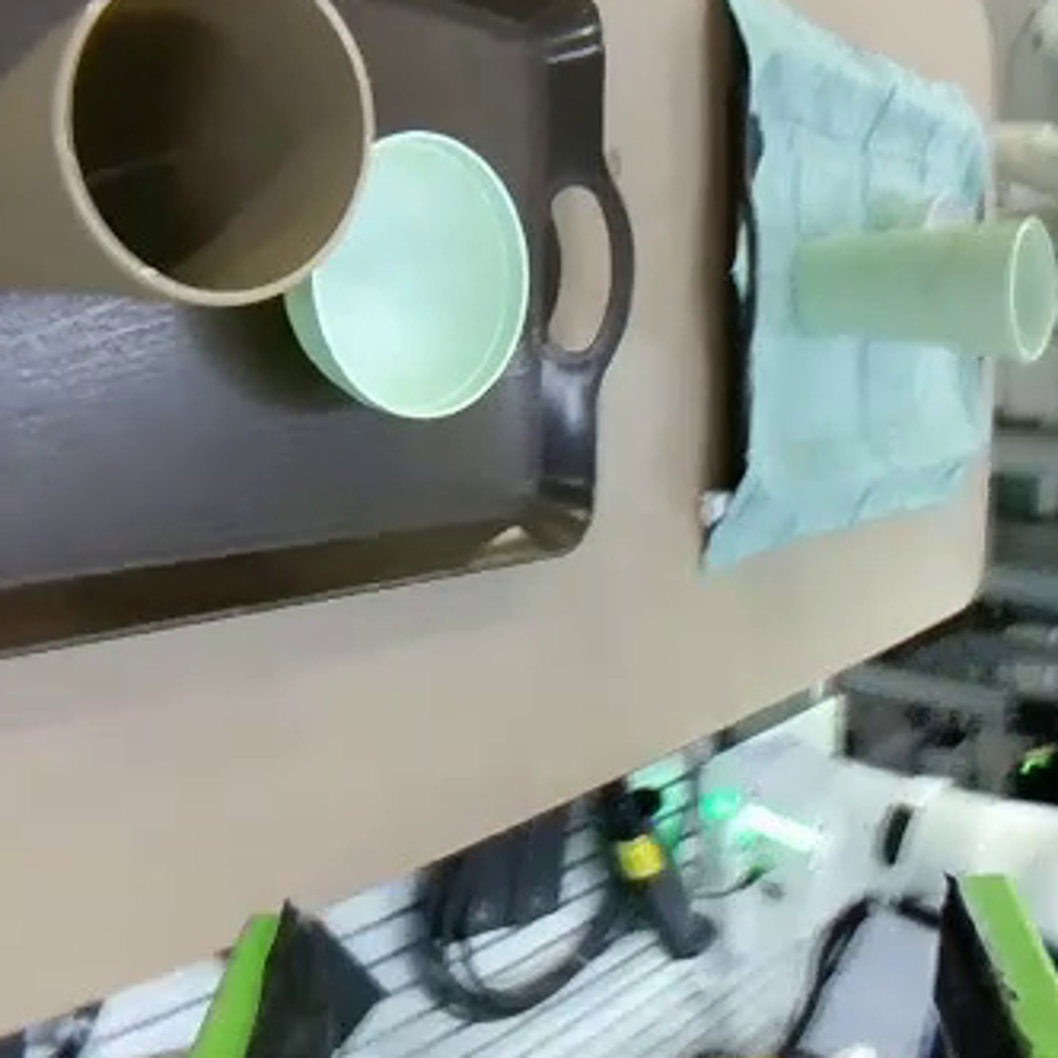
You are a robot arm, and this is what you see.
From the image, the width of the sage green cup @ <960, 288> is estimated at 7.2 cm.
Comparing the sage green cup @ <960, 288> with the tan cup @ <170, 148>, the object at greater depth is the sage green cup.
